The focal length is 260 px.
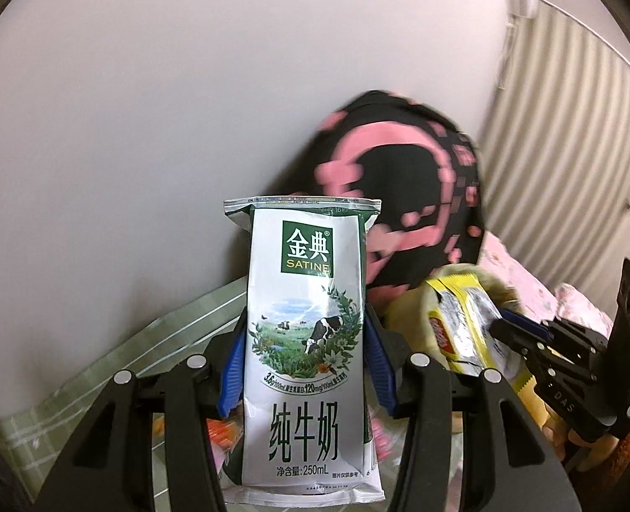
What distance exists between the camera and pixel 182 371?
71mm

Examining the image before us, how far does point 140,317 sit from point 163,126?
21.3cm

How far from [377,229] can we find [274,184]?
150mm

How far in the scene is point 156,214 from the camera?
20.0cm

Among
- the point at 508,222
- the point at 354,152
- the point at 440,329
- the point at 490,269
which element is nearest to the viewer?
the point at 440,329

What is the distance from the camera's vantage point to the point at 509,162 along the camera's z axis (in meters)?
1.436

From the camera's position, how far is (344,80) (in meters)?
0.270

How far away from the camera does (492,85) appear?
1115 mm

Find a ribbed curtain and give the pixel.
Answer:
(559, 151)

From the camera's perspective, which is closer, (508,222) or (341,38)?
(341,38)

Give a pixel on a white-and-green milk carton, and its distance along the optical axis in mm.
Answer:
(306,318), 106 mm

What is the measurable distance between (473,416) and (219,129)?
257 mm

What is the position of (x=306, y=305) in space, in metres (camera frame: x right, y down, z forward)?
(-0.004, 0.021, 0.108)

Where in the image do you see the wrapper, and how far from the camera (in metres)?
(463,322), 0.168 metres

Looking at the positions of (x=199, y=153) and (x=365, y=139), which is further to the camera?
(x=365, y=139)

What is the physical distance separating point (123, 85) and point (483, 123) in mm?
2063

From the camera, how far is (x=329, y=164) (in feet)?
0.882

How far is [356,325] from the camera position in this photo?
4.22 inches

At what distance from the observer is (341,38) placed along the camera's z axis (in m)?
0.220

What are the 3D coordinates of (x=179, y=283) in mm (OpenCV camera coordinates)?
(-158, 33, 270)
